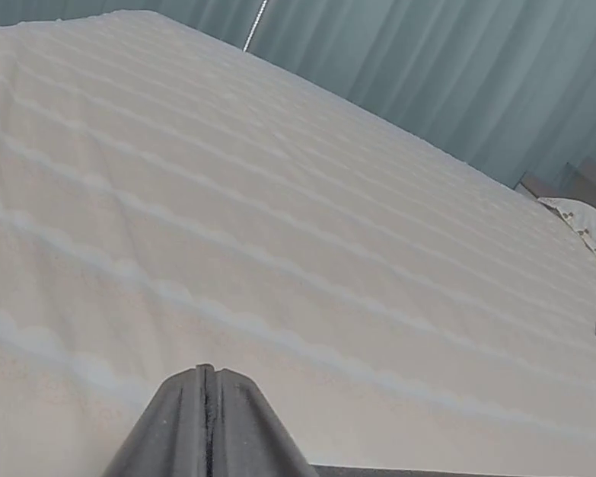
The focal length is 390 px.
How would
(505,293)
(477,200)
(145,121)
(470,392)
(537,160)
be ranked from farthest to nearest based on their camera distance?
(537,160), (477,200), (505,293), (145,121), (470,392)

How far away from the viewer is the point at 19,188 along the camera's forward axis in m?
0.239

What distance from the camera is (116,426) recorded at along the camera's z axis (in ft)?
0.553

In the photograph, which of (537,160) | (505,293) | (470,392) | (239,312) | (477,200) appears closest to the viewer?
(239,312)

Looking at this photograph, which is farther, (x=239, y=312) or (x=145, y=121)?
(x=145, y=121)

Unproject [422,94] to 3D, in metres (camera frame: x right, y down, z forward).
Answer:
(0.477, -0.512, 1.403)

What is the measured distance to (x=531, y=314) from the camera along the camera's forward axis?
535mm

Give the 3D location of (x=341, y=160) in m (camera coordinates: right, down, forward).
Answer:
(0.072, -0.124, 0.636)

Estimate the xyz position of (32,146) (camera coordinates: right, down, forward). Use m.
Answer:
(-0.225, -0.074, 0.280)

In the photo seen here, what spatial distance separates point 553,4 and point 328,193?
1.428 m

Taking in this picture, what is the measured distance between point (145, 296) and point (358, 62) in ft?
4.292

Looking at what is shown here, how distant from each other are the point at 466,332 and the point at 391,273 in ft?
0.326

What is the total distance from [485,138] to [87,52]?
4.888ft

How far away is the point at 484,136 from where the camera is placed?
4.993 feet

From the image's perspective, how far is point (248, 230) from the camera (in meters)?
0.353

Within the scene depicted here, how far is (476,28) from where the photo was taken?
1.282m

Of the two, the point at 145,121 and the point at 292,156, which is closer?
the point at 145,121

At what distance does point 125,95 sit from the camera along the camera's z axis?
0.449 metres

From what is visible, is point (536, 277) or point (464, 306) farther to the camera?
point (536, 277)

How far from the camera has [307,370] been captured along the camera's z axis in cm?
26.3

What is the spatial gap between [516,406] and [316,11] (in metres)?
1.275

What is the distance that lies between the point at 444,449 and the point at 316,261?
186mm

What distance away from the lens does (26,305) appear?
183 mm
